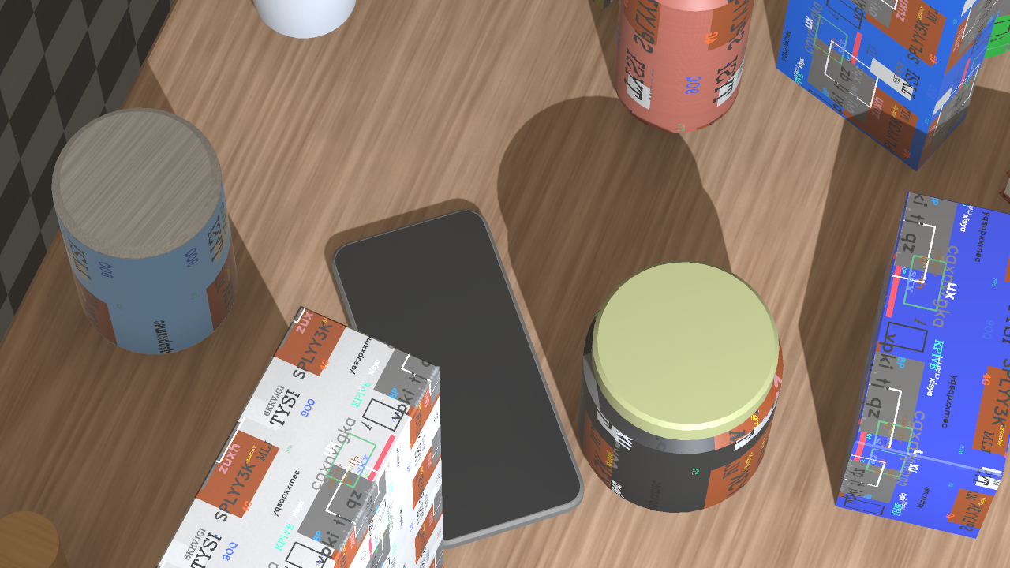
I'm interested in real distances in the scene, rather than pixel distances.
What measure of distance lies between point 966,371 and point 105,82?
3.780ft

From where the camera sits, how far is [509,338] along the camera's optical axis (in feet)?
4.609

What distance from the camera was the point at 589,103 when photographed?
146.7 centimetres

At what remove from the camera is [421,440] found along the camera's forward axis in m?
1.128

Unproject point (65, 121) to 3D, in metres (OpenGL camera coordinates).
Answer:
(-0.329, 0.121, -2.278)

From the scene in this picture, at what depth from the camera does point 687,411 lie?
50.96 inches

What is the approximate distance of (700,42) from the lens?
1377 mm

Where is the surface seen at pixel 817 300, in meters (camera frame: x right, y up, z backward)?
(0.146, -0.008, -1.424)

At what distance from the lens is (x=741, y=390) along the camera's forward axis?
51.14 inches

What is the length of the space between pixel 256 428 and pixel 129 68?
1332mm

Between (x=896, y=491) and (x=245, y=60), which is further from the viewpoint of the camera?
(x=245, y=60)

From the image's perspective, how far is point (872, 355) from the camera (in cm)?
133.5

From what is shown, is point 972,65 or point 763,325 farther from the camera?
point 972,65

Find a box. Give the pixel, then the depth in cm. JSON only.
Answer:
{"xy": [936, 372], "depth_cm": 132.4}

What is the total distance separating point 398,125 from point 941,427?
31.4cm

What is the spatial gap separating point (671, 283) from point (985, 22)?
0.630ft

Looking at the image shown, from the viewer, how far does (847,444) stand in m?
1.393

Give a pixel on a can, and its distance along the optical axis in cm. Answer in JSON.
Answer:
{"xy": [146, 229], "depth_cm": 131.3}
